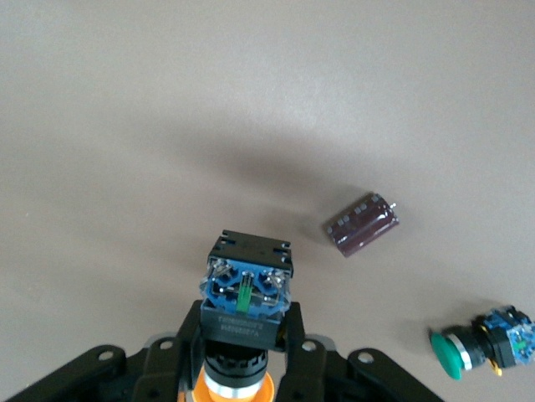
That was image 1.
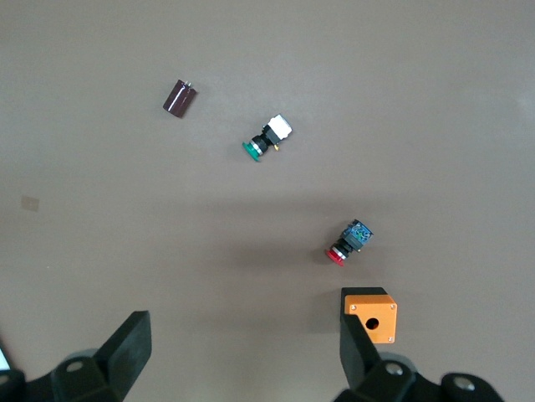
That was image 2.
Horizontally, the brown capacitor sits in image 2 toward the left.
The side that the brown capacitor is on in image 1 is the right.
